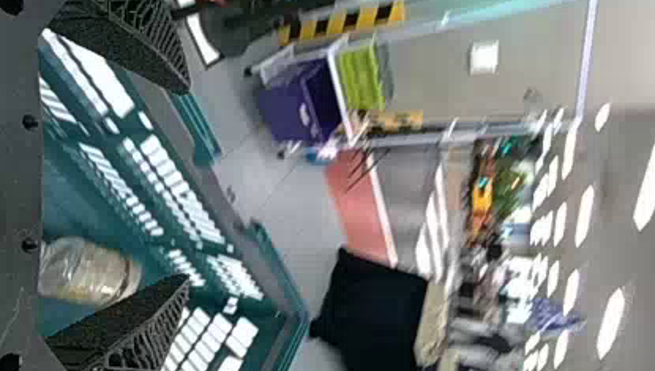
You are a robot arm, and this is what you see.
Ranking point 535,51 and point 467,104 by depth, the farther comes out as point 467,104.
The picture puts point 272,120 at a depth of 1.88 m.
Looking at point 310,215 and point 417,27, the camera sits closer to point 417,27.
